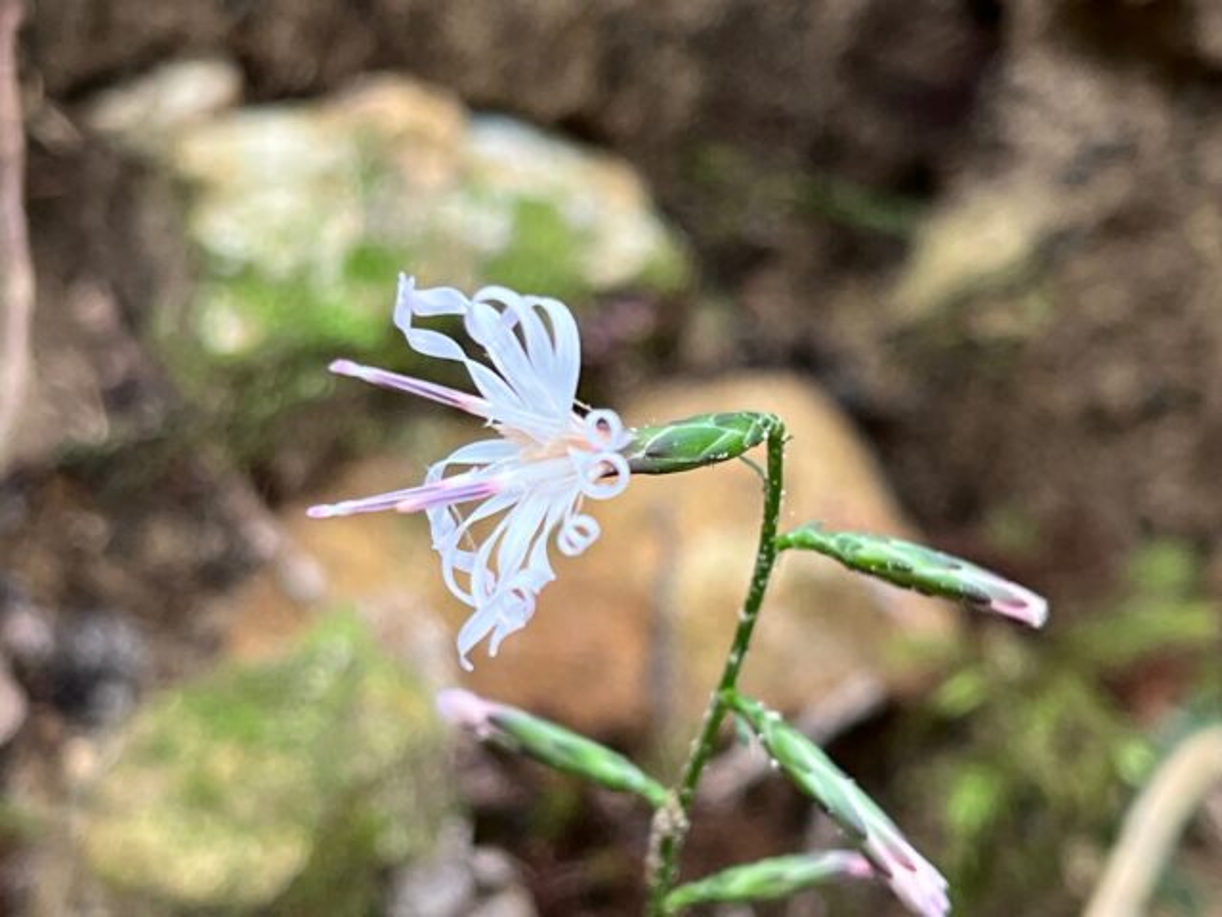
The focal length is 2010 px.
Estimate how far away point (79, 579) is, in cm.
24.4
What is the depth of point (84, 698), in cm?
23.7
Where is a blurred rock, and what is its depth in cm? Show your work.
Pixel: (644, 575)
Edge pixels: (226, 604), (948, 610)
Apparent span = sqrt((948 - 226)^2 + (610 - 604)^2) = 722 px
Real span ≈ 9.2 cm
Depth = focal length * real span / apparent span = 2010 * 9.2 / 722 = 25.6 cm
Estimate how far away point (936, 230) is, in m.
0.29
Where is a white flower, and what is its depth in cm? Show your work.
Pixel: (510, 459)
Edge pixels: (495, 287), (495, 654)
Apparent span = 654 - 287 = 367 px
Real span ≈ 2.7 cm
Depth = focal length * real span / apparent span = 2010 * 2.7 / 367 = 14.8 cm
